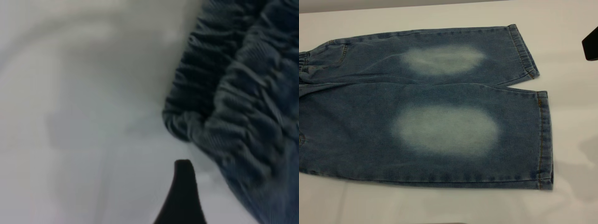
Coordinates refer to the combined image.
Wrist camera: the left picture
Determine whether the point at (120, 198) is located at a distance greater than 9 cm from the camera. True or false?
True

